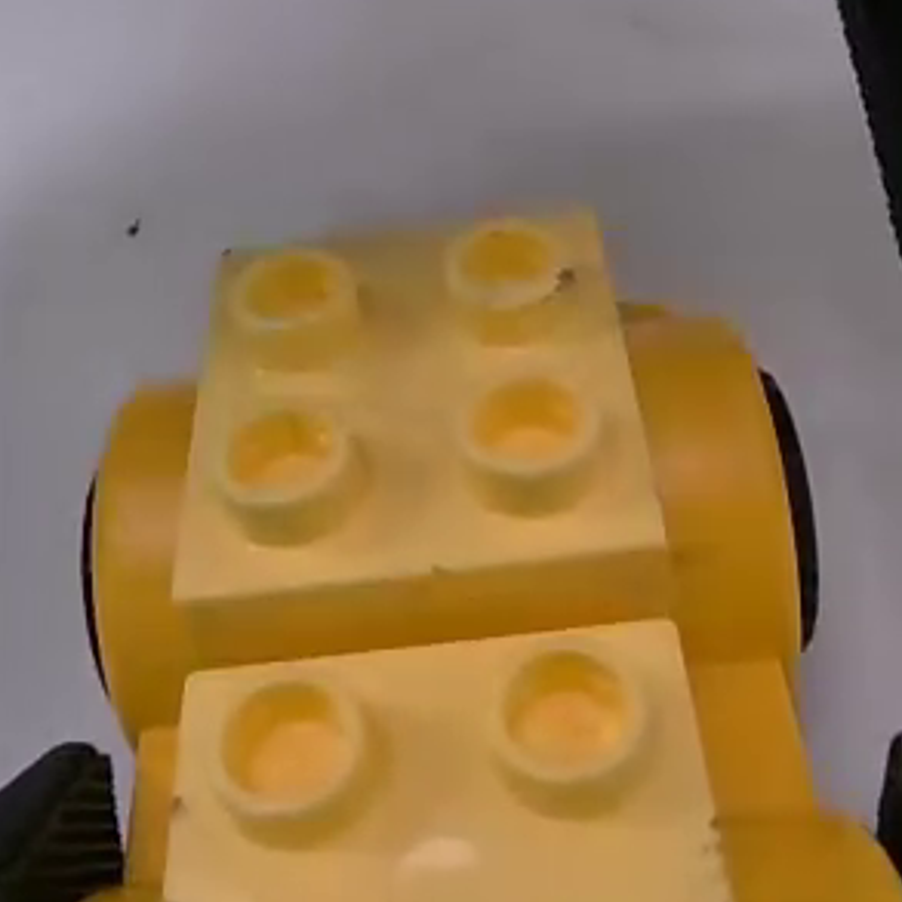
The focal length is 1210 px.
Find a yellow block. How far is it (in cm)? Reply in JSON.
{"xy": [451, 875], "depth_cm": 6.6}
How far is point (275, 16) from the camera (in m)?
0.20
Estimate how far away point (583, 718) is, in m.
0.07
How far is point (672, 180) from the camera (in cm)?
16.4
